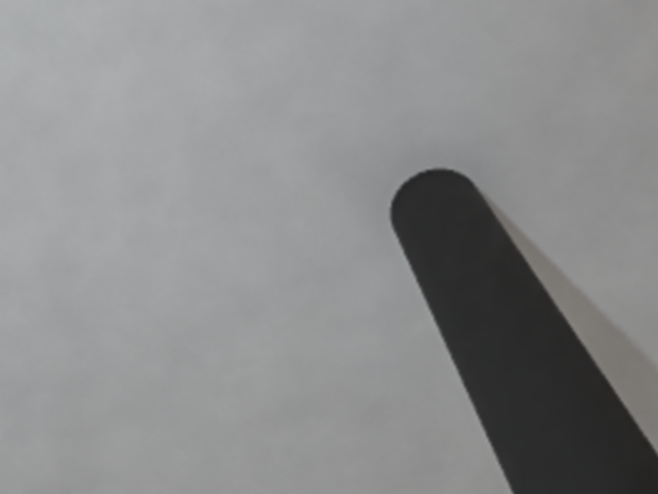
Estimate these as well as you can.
| deeper of the point at [120, 73] and the point at [596, 318] | the point at [596, 318] |
| deeper of the point at [554, 66] and the point at [350, 442] | the point at [350, 442] |
| range to the point at [66, 150] | 92.1 cm |
